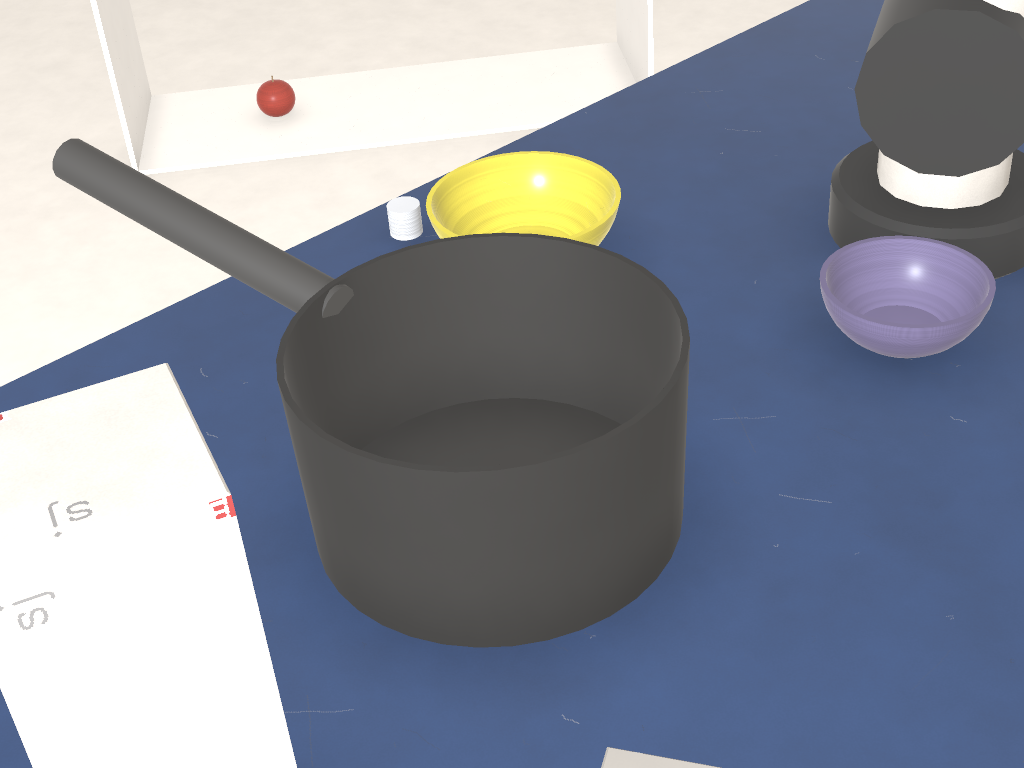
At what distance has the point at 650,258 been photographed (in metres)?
0.81

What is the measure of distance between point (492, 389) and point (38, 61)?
223.2 cm

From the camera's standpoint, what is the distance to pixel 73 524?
36.2 centimetres

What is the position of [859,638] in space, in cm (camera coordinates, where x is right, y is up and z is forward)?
(13.9, -10.1, 57.6)

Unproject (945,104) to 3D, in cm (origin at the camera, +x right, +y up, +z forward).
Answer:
(21.6, 13.9, 72.1)

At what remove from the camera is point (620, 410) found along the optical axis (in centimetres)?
68.5

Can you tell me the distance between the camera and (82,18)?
2.83 metres

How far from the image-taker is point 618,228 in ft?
2.77

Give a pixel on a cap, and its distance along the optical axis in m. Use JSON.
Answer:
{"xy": [404, 218], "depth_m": 0.840}

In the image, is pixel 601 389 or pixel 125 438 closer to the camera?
pixel 125 438

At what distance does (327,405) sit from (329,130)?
69.27 inches

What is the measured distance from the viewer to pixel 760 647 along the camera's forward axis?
0.58m

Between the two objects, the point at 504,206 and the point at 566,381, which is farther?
the point at 504,206

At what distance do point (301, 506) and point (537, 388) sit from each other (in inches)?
5.08

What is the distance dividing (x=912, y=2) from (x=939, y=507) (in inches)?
10.15

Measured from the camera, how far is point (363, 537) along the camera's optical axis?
569 mm

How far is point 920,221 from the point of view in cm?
76.1
